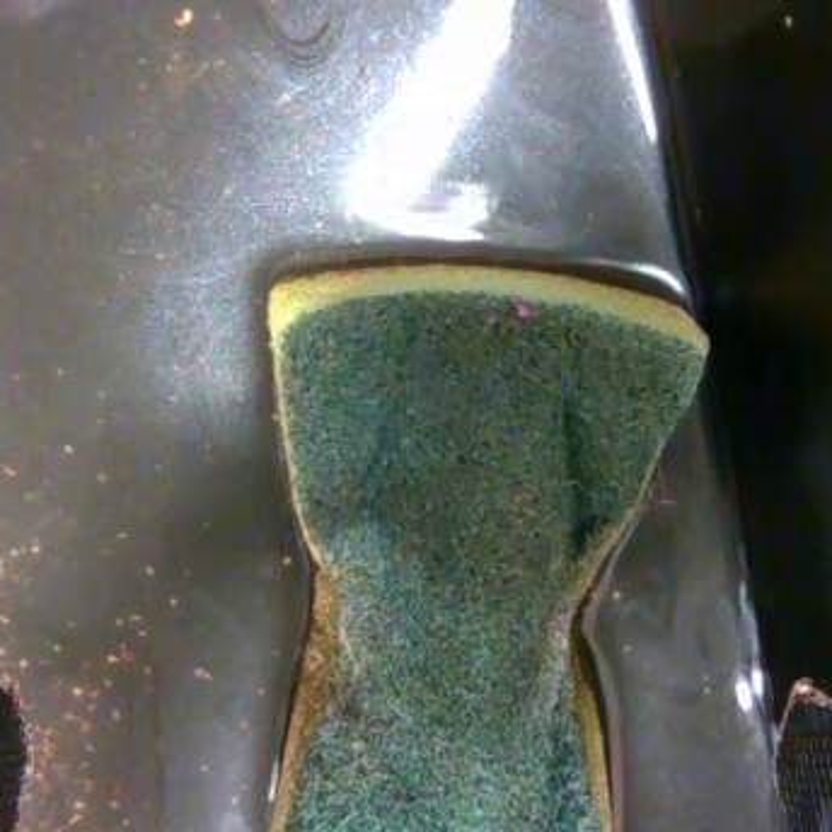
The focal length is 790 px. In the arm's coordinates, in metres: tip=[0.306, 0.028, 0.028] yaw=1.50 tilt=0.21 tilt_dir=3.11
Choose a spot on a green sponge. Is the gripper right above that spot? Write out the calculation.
Green sponge: pixel (468, 535)
Where the gripper would land: (399, 663)
Gap right in the picture ~ 0.009 m
Gap up in the picture ~ 0.019 m
Picture right, in the arm's axes = (cos(yaw), sin(yaw)) = (cos(1.50), sin(1.50)) = (0.071, 0.997)
Picture up, in the arm's axes = (-sin(yaw), cos(yaw)) = (-0.997, 0.071)
Move = gap right * picture right + gap up * picture up = 0.009 * (0.071, 0.997) + 0.019 * (-0.997, 0.071) = (-0.018, 0.010) m
Goal = tip + move = (0.306, 0.028) + (-0.018, 0.010) = (0.288, 0.038) m
Distance to move = sqrt((-0.018)**2 + 0.010**2) = 0.021 m
Lined up (within 0.02 m)? 0.021 >= 0.02, so no
